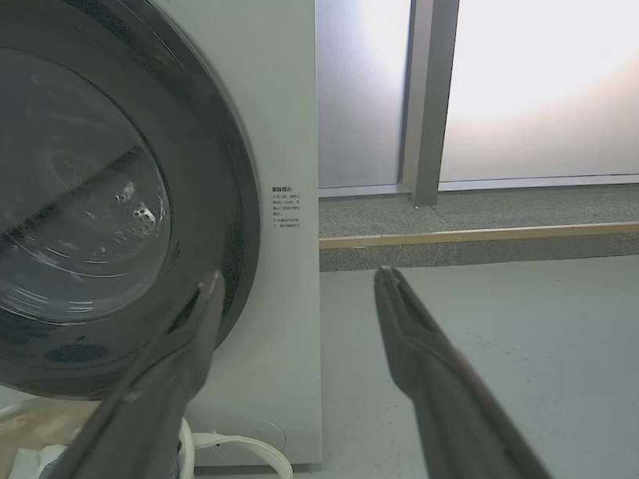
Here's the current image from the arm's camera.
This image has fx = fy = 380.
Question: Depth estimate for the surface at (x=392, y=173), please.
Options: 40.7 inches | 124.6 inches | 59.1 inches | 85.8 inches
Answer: 59.1 inches

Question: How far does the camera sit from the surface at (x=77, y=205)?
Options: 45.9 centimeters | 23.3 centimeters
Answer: 45.9 centimeters

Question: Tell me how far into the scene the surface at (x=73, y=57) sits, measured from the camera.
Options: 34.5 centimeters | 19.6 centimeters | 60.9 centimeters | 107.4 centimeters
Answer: 34.5 centimeters

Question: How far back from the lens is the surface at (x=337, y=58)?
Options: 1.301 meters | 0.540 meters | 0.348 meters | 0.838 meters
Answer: 1.301 meters

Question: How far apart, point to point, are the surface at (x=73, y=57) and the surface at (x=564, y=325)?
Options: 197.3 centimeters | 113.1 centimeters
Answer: 113.1 centimeters

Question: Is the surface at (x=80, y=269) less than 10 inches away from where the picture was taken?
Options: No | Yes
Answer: No

